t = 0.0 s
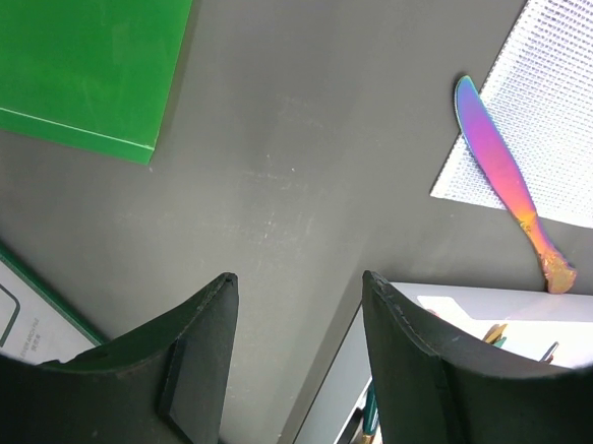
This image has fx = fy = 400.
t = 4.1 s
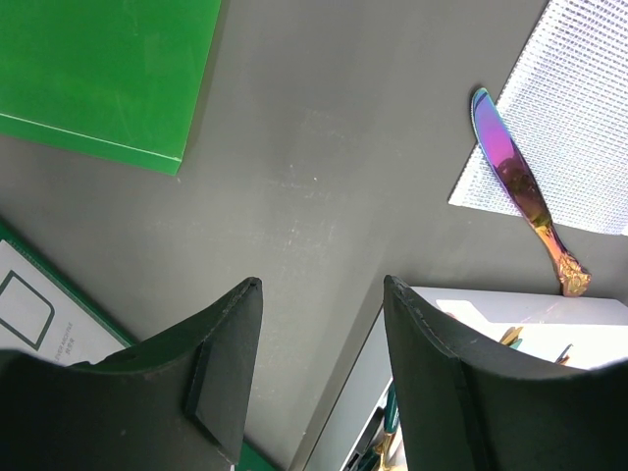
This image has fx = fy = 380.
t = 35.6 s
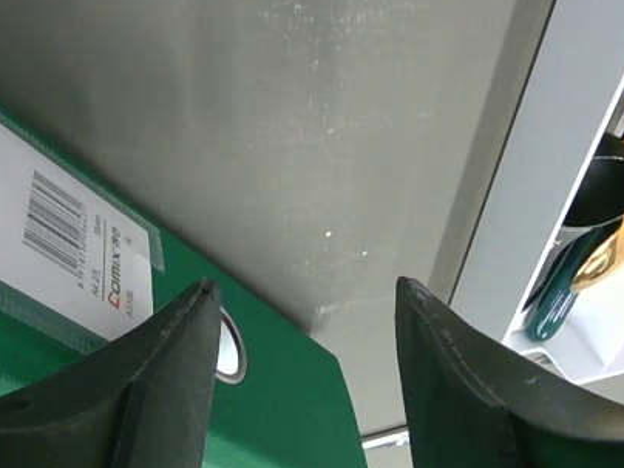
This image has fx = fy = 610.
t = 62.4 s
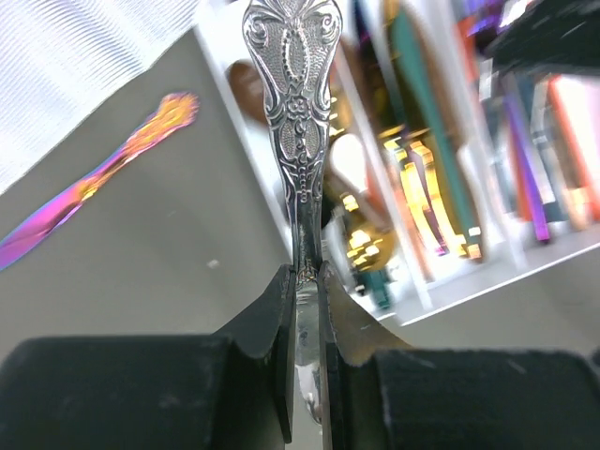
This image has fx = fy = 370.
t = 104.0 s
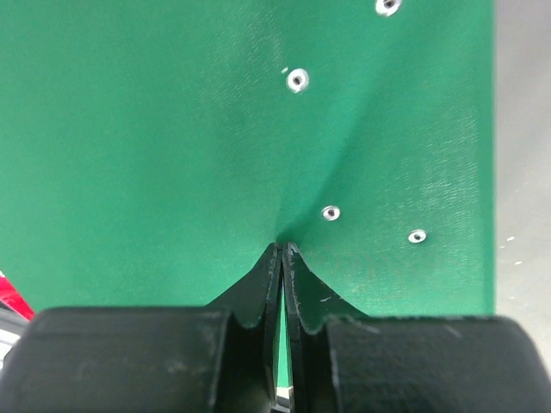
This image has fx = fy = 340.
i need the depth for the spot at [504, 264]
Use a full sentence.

The distance from the camera to the spot at [504, 264] is 22.2 cm.

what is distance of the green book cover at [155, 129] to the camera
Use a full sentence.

Measured from the camera, the green book cover at [155, 129] is 13.8 cm away.

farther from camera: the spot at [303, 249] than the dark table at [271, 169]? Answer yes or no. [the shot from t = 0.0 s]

yes

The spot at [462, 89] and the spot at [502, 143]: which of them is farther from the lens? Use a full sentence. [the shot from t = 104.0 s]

In terms of distance to the camera, between the spot at [462, 89] and the spot at [502, 143] the larger belongs to the spot at [502, 143].

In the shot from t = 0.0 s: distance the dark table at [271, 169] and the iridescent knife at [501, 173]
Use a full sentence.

Measured point to point, the dark table at [271, 169] and the iridescent knife at [501, 173] are 14.0 cm apart.

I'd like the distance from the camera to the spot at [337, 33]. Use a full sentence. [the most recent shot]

Measured from the camera, the spot at [337, 33] is 10.4 cm away.

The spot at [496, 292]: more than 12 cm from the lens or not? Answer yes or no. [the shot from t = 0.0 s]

yes

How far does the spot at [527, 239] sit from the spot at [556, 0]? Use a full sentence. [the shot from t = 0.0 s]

The distance of the spot at [556, 0] from the spot at [527, 239] is about 15.1 cm.

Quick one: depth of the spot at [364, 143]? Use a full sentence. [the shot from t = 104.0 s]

The spot at [364, 143] has a depth from the camera of 12.0 cm.

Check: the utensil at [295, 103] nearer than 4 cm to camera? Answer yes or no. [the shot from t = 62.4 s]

no

